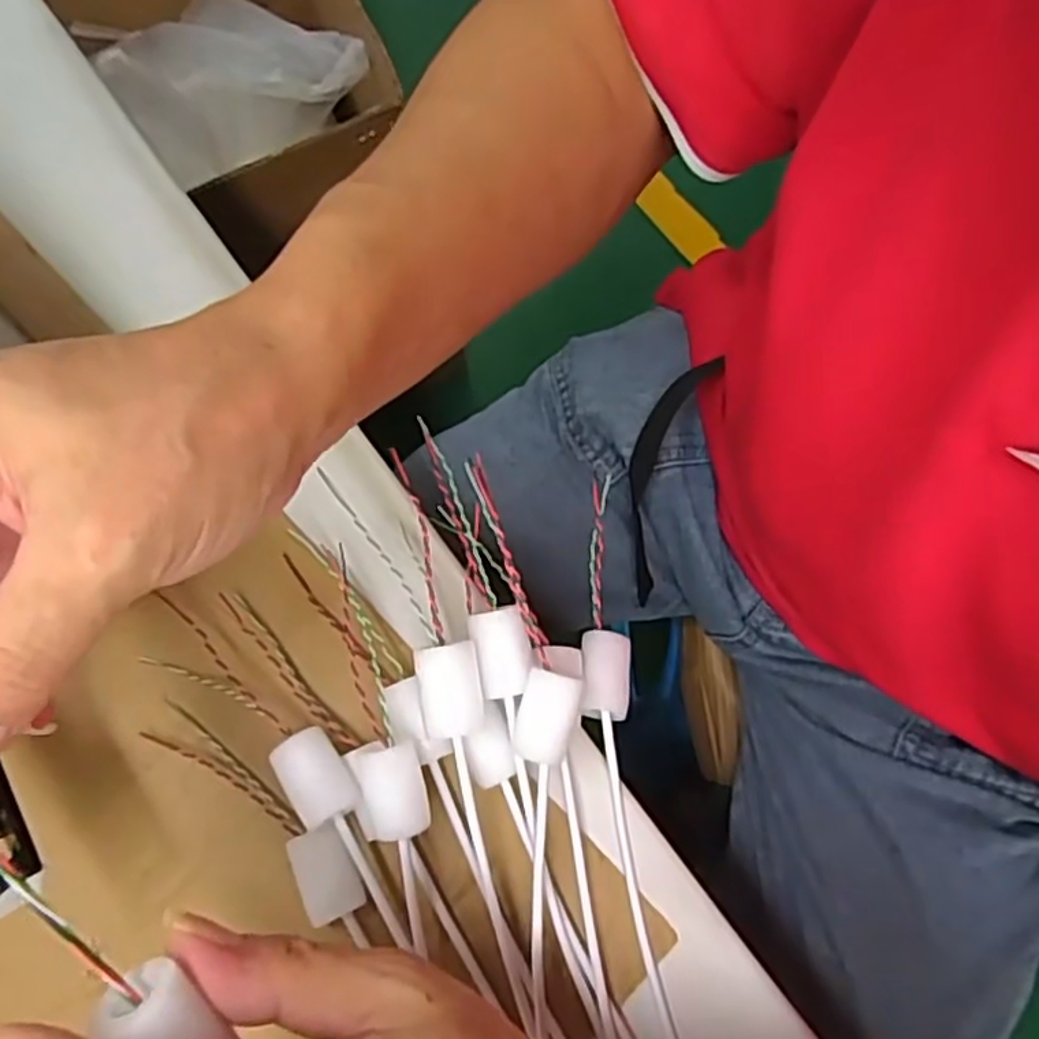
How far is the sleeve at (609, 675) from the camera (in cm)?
34.1
